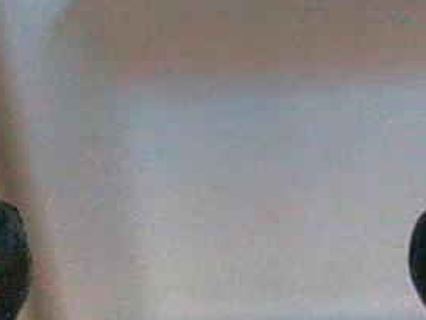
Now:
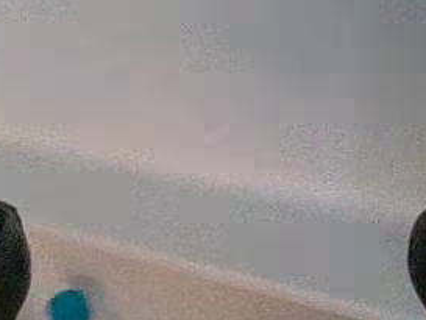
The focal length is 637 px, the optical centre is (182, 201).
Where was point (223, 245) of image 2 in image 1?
out of view
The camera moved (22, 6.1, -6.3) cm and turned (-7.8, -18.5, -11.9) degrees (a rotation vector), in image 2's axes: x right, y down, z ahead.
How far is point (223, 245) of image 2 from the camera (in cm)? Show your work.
Match in image 1: out of view, so can't triangulate
Depth ≈ 28.4 cm
